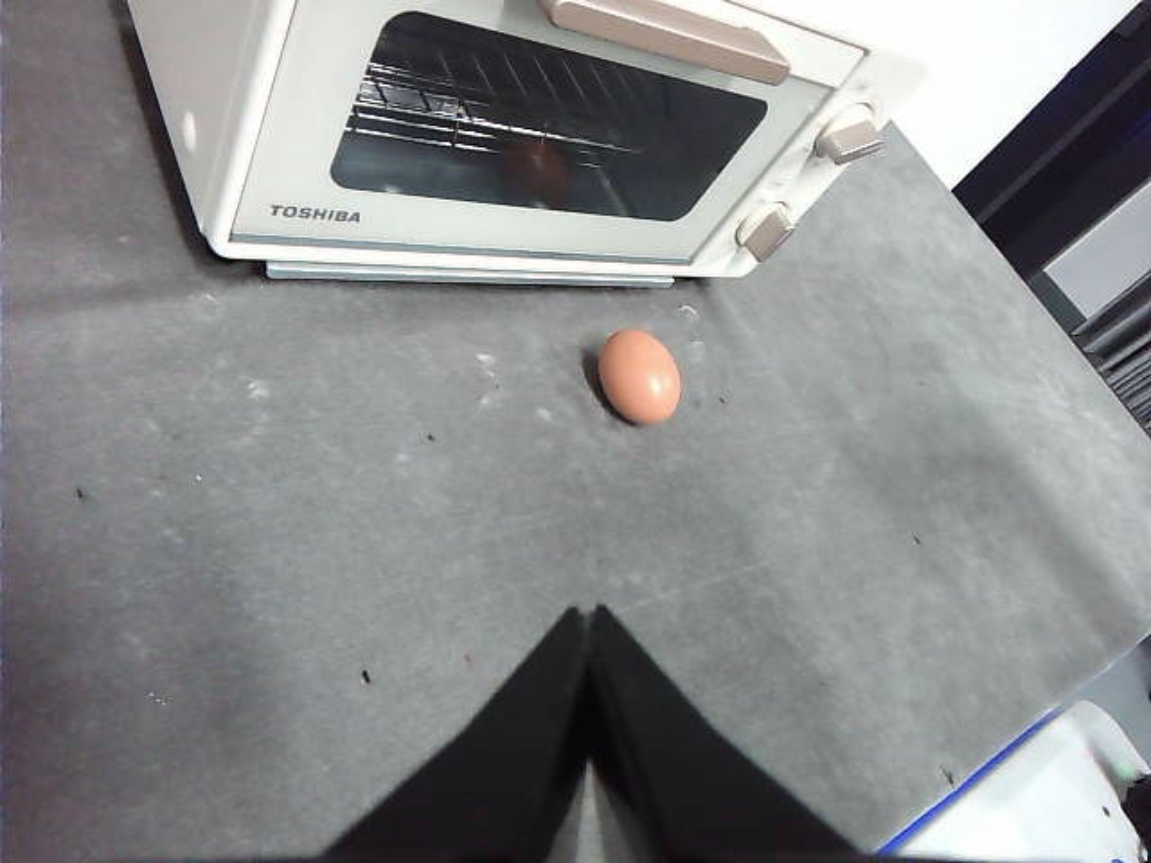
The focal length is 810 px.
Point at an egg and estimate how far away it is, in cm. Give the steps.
Location: (641, 376)
Edge pixels: (640, 331), (640, 423)
Size in pixels = 423 − 331 = 92 px
Actual size ≈ 5.4 cm
Distance = focal length × actual size / size in pixels = 810 × 5.4 / 92 = 47.5 cm
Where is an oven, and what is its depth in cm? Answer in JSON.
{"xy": [522, 135], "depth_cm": 37.9}
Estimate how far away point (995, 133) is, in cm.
162.1
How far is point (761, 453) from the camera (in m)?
0.53
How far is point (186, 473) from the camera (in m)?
0.32
